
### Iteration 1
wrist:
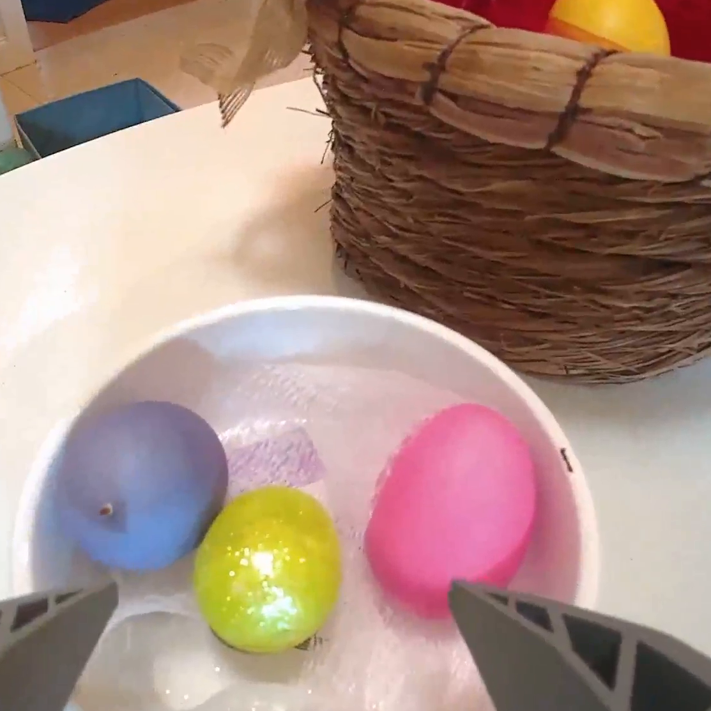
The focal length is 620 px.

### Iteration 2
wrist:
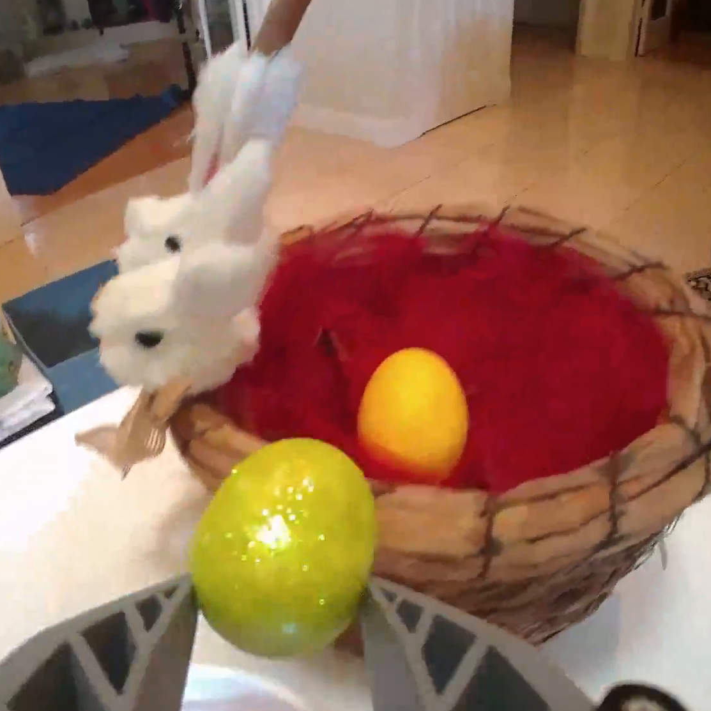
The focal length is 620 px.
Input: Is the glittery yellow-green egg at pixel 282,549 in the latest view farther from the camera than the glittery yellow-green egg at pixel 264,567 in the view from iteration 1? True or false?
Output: False
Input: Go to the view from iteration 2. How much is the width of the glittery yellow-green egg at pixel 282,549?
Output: 3.5 centimetres
